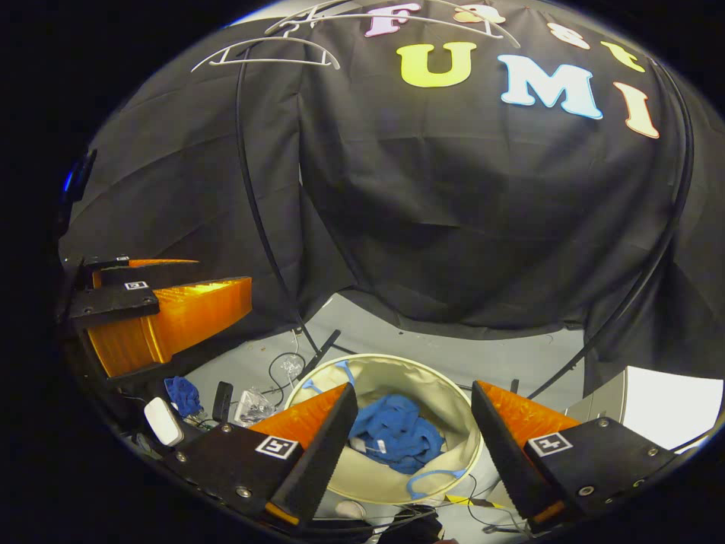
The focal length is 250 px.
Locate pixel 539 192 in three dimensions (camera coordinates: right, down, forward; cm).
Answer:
(57.0, -31.2, 60.6)

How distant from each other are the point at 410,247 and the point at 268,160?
760 millimetres

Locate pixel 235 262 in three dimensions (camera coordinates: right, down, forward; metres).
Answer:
(-0.557, -0.050, 0.949)

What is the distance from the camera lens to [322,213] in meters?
1.104

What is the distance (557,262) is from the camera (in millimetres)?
704

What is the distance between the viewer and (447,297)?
3.258 ft

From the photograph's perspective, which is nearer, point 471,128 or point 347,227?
point 471,128

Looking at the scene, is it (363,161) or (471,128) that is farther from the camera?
(363,161)

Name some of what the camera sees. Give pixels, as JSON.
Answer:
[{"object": "hamper", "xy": [449, 390]}, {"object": "small blue cloth", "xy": [183, 394]}]

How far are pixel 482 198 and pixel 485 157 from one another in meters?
0.171

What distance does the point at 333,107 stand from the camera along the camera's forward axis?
0.802 meters

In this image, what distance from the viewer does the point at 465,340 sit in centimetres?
94.6

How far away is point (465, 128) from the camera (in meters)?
0.627

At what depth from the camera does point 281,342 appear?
3.638 ft

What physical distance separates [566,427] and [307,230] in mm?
1170

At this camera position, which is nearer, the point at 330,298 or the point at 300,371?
the point at 300,371

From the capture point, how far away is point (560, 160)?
0.508m

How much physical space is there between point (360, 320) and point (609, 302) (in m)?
1.201
